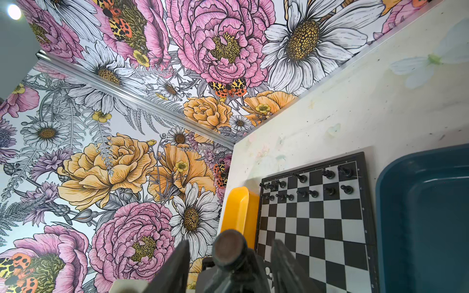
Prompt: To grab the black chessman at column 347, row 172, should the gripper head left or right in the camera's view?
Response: right

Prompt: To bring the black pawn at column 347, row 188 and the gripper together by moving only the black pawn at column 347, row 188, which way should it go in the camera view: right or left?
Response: left

